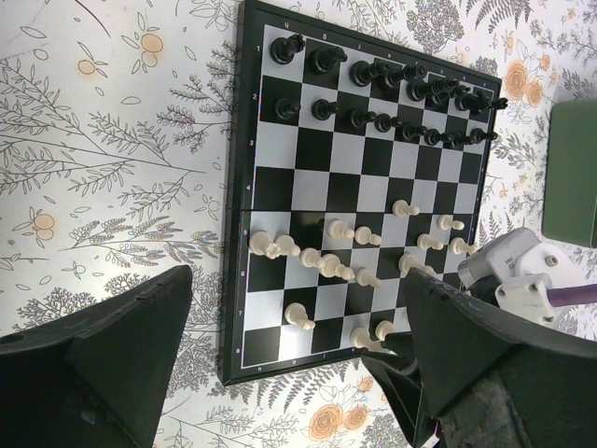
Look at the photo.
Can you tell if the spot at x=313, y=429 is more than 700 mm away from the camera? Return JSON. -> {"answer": false}
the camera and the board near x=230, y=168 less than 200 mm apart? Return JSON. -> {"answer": false}
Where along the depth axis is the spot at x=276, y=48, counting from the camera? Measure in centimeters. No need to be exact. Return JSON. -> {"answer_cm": 25}
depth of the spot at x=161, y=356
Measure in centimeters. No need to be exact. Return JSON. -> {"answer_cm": 12}
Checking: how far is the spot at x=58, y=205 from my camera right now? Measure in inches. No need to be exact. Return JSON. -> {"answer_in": 9}
